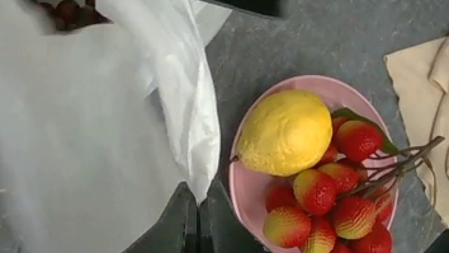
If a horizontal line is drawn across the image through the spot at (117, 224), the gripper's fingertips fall above it.
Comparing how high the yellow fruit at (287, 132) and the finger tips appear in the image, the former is higher.
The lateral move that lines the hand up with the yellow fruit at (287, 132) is 70 millimeters to the right.
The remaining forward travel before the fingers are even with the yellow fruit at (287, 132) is 181 millimeters.
